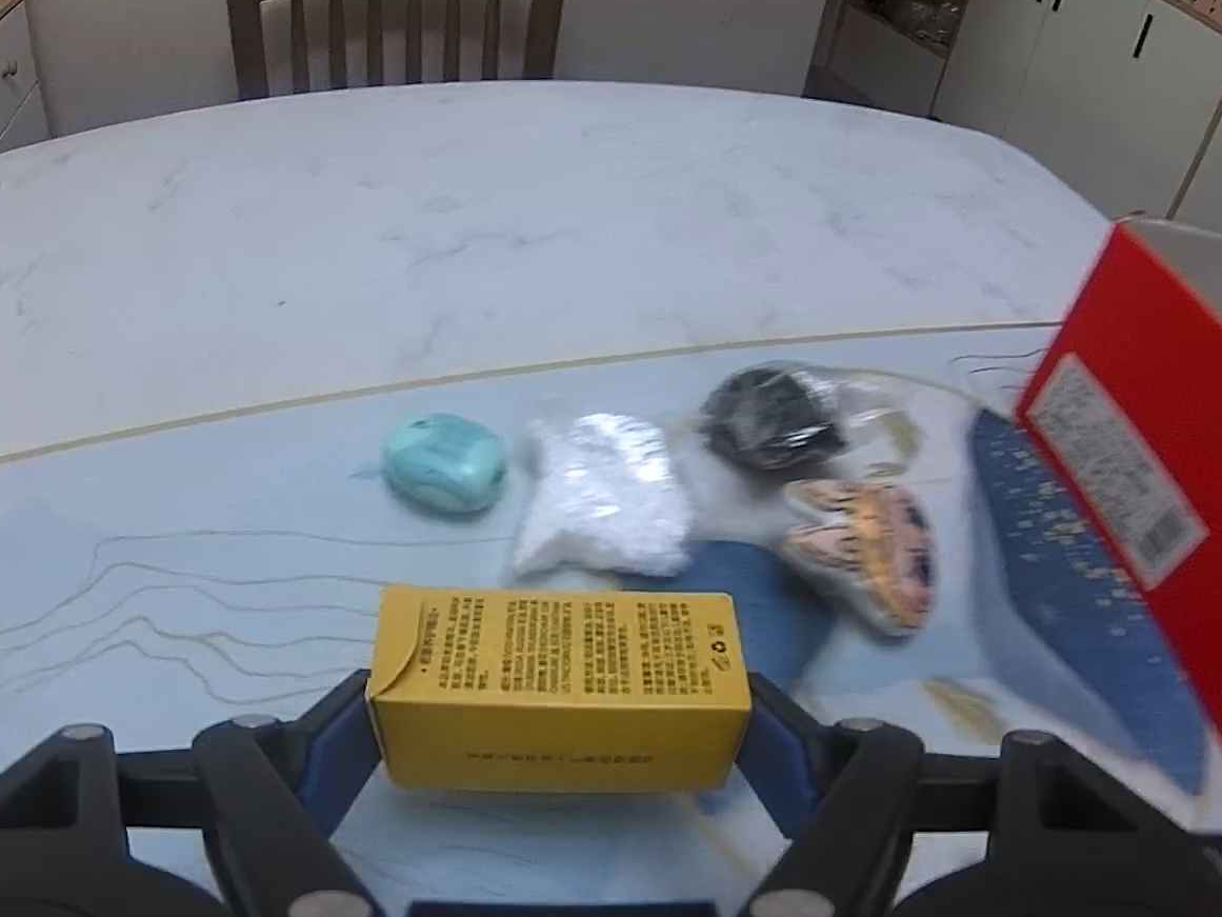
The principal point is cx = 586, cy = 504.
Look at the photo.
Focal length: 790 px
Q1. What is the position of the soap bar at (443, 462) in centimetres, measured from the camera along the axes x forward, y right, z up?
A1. (23.5, -3.7, 1.3)

